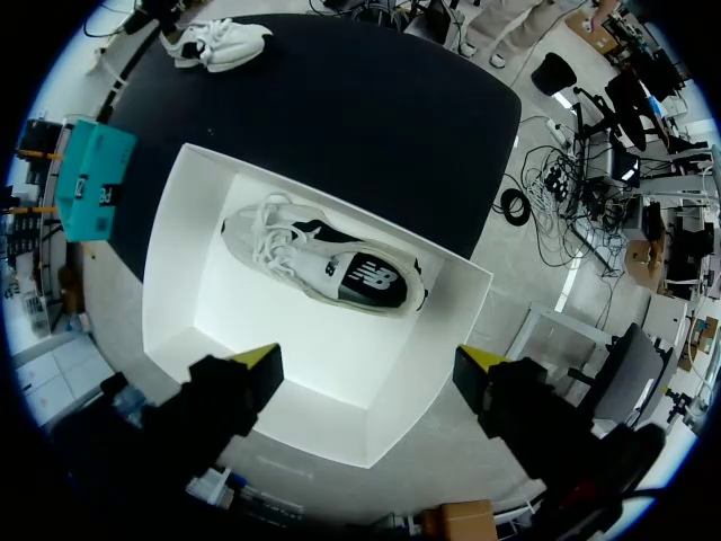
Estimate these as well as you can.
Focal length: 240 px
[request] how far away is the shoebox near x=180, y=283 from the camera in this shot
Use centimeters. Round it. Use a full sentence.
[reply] Seen from the camera, the shoebox near x=180, y=283 lies at a depth of 29 cm.
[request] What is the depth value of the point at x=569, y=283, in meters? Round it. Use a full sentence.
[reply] The point at x=569, y=283 appears at a camera distance of 1.12 m.
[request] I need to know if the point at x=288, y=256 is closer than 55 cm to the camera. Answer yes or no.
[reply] yes
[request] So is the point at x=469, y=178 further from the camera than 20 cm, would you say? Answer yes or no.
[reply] yes
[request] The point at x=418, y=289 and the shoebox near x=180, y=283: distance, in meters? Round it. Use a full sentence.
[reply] The point at x=418, y=289 and the shoebox near x=180, y=283 sit about 0.35 m from each other.
